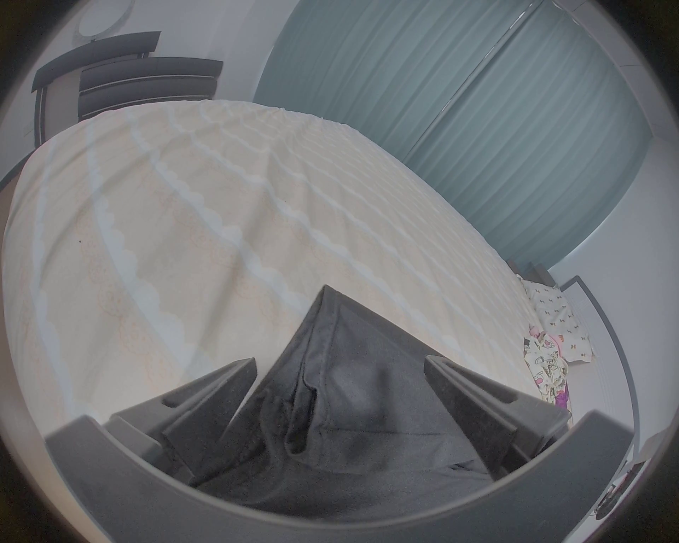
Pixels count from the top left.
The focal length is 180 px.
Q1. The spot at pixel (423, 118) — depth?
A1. Around 1.027 m

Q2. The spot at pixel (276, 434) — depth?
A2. Around 0.071 m

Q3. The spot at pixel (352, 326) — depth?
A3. Around 0.135 m

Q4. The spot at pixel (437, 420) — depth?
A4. Around 0.116 m

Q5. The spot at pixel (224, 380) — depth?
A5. Around 0.061 m

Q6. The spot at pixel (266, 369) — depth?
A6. Around 0.097 m

